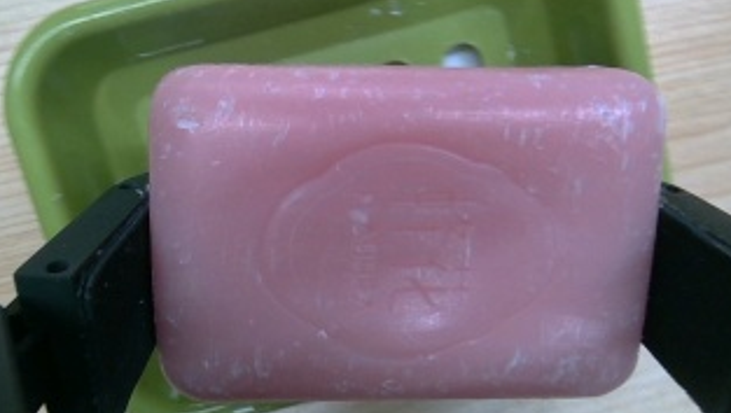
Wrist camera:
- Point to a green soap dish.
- (78, 61)
